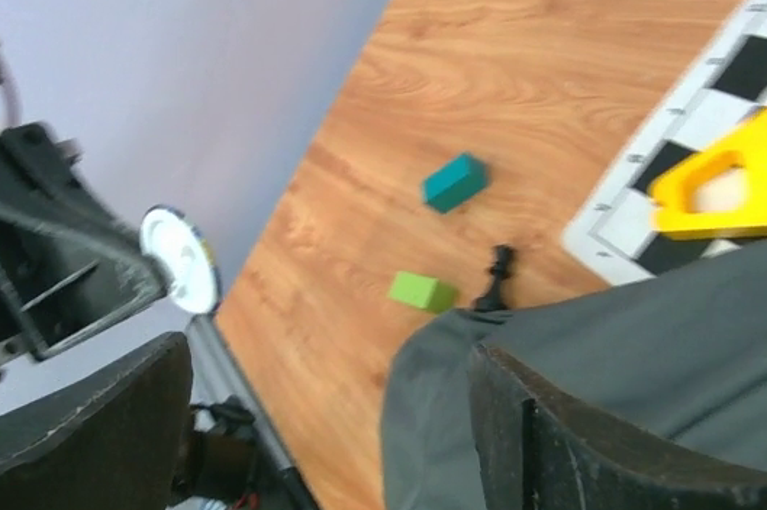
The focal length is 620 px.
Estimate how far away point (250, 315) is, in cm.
74.6
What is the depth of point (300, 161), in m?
0.79
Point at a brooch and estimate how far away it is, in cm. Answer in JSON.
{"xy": [180, 258], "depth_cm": 22.1}
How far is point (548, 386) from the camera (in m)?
0.11
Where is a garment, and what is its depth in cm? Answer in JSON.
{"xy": [759, 349], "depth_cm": 24.6}
